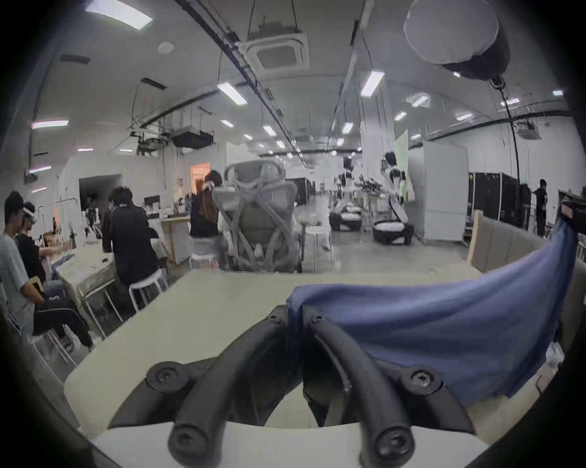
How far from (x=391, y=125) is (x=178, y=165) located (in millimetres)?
8049

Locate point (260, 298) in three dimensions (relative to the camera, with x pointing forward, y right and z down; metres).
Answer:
(0.781, -0.158, 0.306)

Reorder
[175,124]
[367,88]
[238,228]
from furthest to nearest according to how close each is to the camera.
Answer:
[175,124] > [367,88] > [238,228]

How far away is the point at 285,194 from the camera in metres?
0.983

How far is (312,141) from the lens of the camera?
666.9cm

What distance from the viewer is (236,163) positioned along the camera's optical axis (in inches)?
34.73

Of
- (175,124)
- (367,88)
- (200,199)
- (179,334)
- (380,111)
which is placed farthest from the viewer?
(175,124)

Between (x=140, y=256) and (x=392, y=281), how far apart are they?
5.503ft

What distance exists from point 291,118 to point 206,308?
25.027 feet

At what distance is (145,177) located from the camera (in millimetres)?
4818

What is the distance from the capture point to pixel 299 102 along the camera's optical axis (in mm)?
5510

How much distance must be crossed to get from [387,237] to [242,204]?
2.461 m

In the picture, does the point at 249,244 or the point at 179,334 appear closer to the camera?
the point at 179,334

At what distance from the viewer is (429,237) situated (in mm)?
2511

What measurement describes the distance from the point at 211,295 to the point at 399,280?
1003mm

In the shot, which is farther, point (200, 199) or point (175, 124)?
point (175, 124)

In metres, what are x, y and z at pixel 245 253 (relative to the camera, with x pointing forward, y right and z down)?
(1.168, -0.329, 0.132)

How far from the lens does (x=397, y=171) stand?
7.672 feet

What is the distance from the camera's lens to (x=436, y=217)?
7.829ft

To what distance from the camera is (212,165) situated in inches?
229.47

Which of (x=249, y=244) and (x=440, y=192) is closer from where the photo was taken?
(x=249, y=244)

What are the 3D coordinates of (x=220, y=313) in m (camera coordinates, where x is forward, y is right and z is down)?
(0.671, -0.319, 0.345)

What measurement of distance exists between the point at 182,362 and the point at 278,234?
2.900 feet
